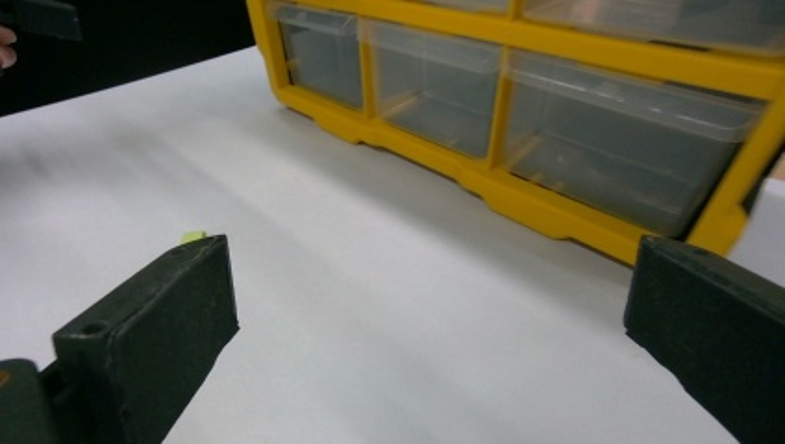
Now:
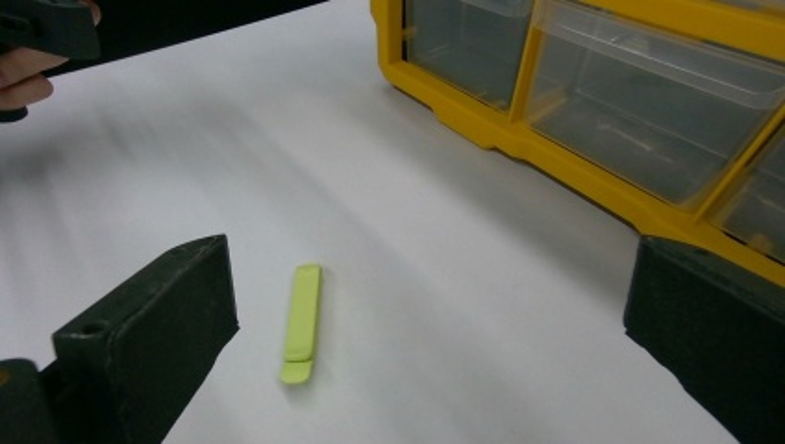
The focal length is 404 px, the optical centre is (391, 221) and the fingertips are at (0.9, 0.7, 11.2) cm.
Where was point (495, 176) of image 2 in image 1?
[359, 162]
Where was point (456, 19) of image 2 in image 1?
[334, 50]
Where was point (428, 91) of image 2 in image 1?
[311, 106]
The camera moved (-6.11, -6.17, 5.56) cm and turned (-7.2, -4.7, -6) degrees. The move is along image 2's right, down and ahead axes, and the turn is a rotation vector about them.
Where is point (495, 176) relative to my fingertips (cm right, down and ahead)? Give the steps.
In image 1: (359, 162)
Lens distortion: small
Corrected for the turn = (359, 162) rotated by (7.2, 4.7, 6) degrees = (401, 108)
Shift in x = 401 - 495 = -94 px
Pixels from centre = 401 - 391 = 10 px
Depth = (focal length * move right - pixels from centre * move ahead) / shift = (404 * (-6.11) - 10 * 5.56) / (-94) = (-2468.44 - 55.6) / (-94) = -2524.04 / (-94) = 26.9 cm
Right of the camera = (x - centre x) * depth / focal length = (495 - 391) * 26.9 / 404 = 6.9 cm
Down from the camera = (y - centre y) * depth / focal length = (176 - 221) * 26.9 / 404 = -3.0 cm
Offset = (right, down, depth) - fingertips = (6.9, -3.0, 26.9) - (0.9, 0.7, 11.2) = (6.0, -3.7, 15.7) cm
If I closed now, would that point be between the fingertips? no
